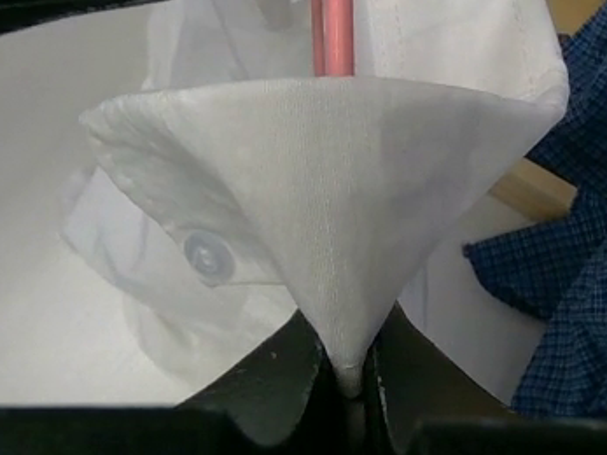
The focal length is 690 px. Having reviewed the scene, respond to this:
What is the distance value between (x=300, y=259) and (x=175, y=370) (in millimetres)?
439

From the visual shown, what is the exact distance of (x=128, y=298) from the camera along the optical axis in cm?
54.0

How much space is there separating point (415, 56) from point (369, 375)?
0.08 meters

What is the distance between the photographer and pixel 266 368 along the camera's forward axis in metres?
0.09

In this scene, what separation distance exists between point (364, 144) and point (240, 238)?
41 mm

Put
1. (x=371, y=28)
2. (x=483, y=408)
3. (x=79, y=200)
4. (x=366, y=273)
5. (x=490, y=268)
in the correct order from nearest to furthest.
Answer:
1. (x=483, y=408)
2. (x=366, y=273)
3. (x=371, y=28)
4. (x=490, y=268)
5. (x=79, y=200)

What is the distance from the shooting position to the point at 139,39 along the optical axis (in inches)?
25.21

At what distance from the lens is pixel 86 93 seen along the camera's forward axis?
2.048 ft

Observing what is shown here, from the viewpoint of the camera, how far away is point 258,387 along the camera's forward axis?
86 mm

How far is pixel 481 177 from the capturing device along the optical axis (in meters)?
0.11

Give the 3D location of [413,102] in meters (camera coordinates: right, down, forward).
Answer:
(0.015, -0.018, 0.094)

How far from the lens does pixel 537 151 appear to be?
51.4cm

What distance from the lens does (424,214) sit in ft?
0.34

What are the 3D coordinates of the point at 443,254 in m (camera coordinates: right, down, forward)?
(0.108, 0.021, 0.521)

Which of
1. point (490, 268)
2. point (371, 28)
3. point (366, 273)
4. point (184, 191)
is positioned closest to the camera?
point (366, 273)

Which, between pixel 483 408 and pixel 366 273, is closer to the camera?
pixel 483 408

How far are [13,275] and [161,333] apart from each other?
5.33 inches

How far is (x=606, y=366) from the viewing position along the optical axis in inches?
14.69

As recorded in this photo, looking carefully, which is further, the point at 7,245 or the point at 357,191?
the point at 7,245

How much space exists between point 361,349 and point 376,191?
22mm

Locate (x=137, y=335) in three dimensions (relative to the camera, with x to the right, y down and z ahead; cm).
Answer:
(-12.3, 8.0, 53.0)
